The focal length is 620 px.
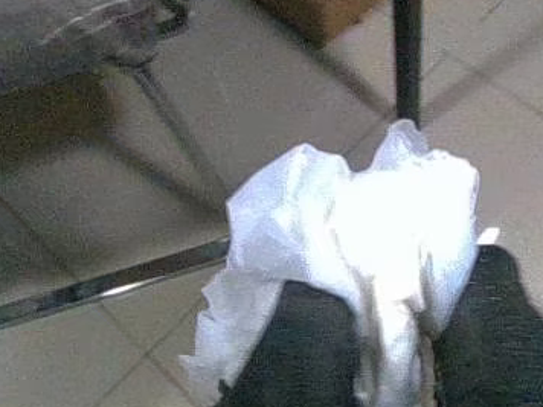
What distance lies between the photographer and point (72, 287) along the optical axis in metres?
0.726

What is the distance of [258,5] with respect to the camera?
2.834 feet

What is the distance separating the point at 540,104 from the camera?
2.374ft

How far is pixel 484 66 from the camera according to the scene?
2.487 feet

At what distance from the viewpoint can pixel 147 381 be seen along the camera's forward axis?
66.4 centimetres

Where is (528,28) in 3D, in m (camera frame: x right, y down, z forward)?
(0.329, -0.225, 0.772)

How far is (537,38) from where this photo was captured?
0.763 metres

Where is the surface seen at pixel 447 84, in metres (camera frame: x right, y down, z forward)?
(0.218, -0.147, 0.755)

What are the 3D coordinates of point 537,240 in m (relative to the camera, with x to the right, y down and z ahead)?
(0.294, 0.040, 0.655)

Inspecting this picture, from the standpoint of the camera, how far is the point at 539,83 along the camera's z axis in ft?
2.415

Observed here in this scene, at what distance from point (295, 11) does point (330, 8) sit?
5.6cm

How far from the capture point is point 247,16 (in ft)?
2.807

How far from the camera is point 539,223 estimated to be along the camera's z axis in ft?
2.173
